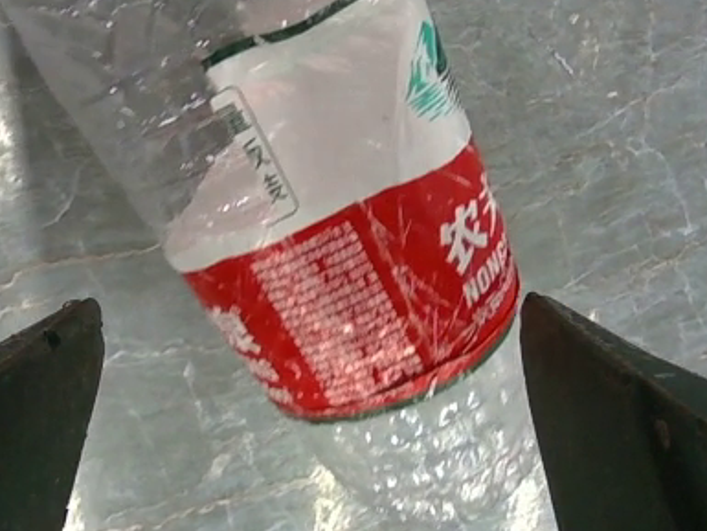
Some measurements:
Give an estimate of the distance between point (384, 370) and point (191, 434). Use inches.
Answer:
3.4 in
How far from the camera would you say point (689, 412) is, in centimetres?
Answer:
9.3 cm
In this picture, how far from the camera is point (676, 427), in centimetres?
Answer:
9.1 cm
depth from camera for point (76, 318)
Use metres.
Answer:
0.134 m
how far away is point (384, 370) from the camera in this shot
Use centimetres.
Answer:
15.4 cm
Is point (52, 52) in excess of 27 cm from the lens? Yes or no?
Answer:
no
